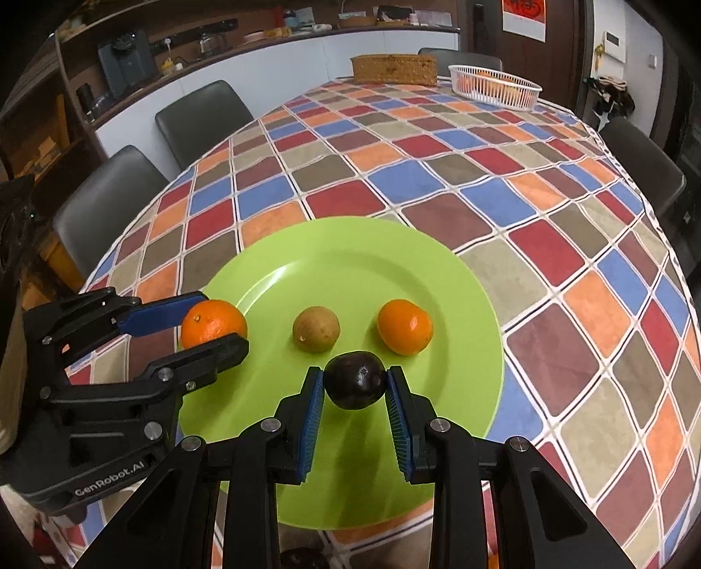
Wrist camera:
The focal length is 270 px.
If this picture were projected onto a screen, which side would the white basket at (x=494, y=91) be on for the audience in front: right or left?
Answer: Right.
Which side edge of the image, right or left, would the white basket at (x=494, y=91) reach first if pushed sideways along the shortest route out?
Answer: Right.
